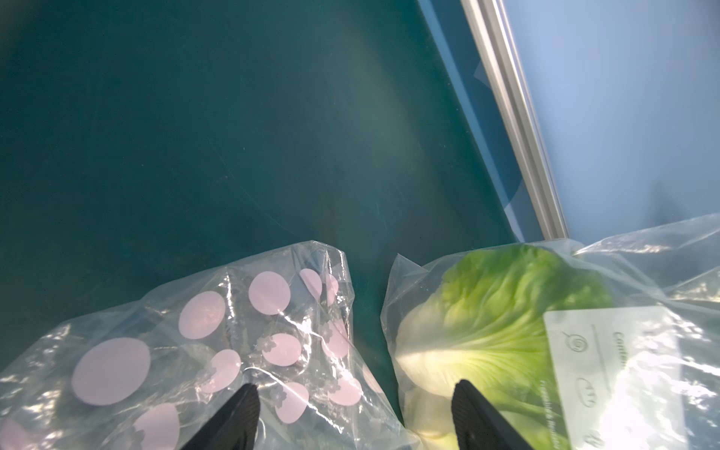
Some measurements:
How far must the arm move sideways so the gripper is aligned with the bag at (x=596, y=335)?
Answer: 13.9 centimetres right.
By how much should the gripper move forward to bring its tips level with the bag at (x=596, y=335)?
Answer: 4.5 centimetres.
